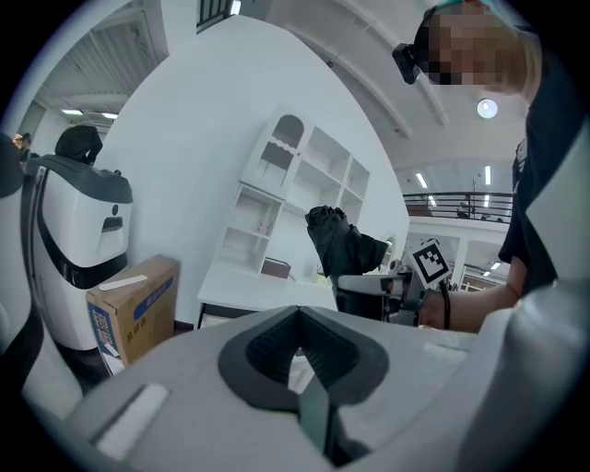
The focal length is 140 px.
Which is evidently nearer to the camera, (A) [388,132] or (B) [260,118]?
(B) [260,118]

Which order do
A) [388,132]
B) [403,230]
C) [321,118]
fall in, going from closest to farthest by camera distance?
[321,118]
[403,230]
[388,132]

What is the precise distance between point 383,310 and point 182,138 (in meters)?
1.342

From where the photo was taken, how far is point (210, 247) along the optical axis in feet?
2.873

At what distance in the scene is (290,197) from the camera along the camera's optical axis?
3.562 feet

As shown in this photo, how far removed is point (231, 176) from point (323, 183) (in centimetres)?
70.6

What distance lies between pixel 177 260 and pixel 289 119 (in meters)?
1.224

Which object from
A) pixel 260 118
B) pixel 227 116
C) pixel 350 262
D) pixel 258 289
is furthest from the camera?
pixel 260 118

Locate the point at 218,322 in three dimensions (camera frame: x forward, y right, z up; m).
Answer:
(0.480, -0.320, -0.355)

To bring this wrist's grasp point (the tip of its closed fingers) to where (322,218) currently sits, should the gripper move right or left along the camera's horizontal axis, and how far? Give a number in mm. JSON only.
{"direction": "right", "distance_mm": 38}

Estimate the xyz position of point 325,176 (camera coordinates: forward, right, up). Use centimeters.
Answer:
(97.9, 22.0, 44.9)

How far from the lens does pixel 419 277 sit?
158 millimetres

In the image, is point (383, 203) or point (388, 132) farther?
point (388, 132)

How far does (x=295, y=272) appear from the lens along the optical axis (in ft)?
3.861

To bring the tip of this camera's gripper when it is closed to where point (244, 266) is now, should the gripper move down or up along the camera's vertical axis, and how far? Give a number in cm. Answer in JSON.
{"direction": "down", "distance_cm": 14.5}

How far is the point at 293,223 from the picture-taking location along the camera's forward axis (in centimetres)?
112.8

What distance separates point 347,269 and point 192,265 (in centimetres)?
102.2

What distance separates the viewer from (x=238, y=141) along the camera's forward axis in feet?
2.823

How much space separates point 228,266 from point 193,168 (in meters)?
0.709

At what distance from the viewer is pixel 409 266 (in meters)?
0.182

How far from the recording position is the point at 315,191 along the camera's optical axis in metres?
1.177

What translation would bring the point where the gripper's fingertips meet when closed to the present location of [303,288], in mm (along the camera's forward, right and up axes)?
(775, 40, -287)

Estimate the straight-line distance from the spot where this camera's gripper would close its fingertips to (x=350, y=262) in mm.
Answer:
135

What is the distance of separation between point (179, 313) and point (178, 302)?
101mm

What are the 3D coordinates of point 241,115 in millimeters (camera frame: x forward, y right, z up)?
(834, -428, 938)

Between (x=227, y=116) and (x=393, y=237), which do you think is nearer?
(x=227, y=116)

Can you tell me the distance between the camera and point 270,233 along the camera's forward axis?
2.743ft
